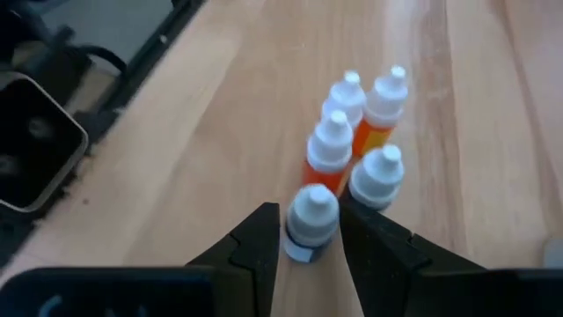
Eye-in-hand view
What depth would a depth sensor at the camera report for pixel x=91, y=127? (in centimeters)
~15.1 centimetres
How much distance separates the camera from pixel x=427, y=242? (in centimeters)
~7.0 centimetres
What's the camera's distance to pixel x=484, y=245? (in centimeters)
~12.6 centimetres
Which has the lower depth value, pixel x=146, y=50 or pixel x=310, y=269?
Pixel x=310, y=269
